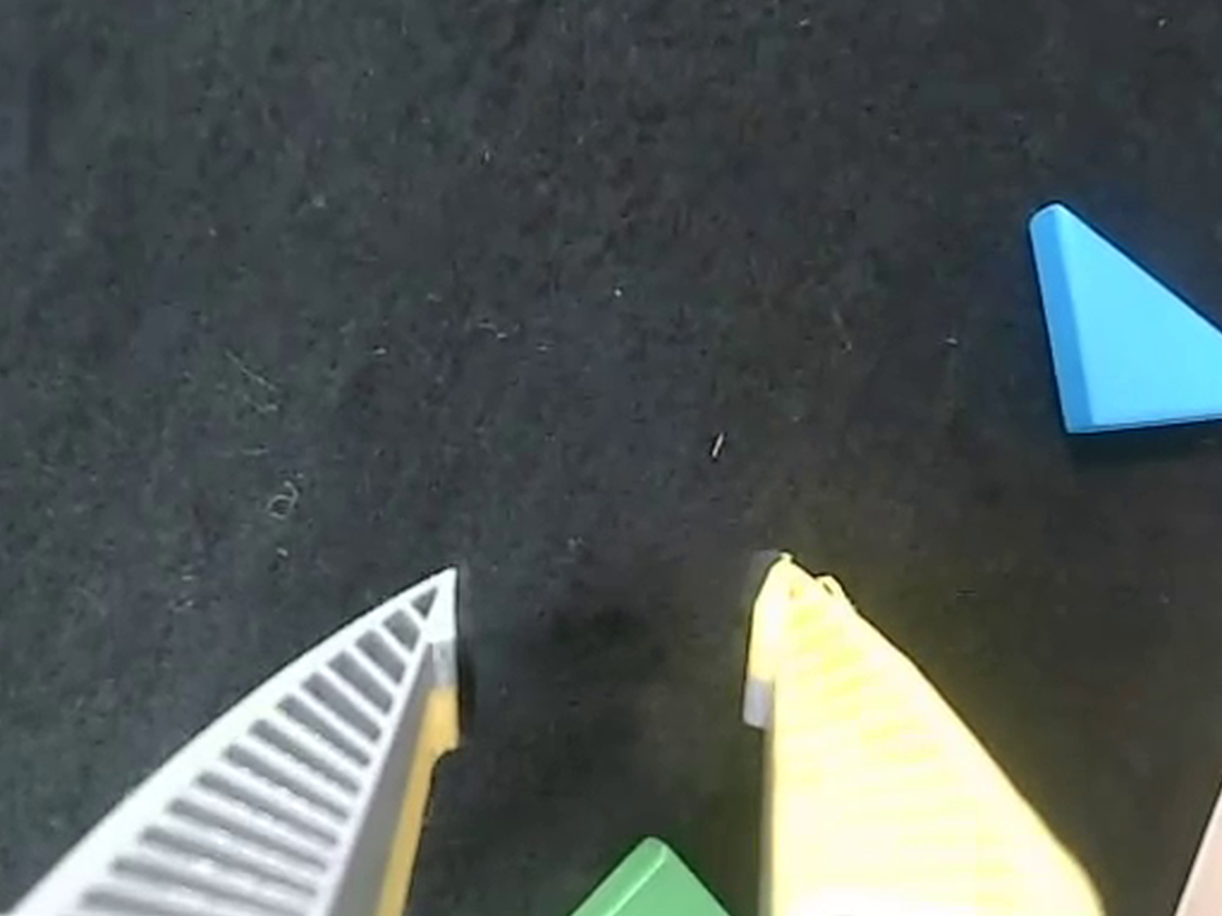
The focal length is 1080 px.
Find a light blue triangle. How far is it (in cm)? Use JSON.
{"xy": [1129, 340], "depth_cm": 16.1}
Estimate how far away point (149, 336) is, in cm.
15.7
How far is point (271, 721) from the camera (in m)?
0.102
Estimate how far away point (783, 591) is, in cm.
12.9
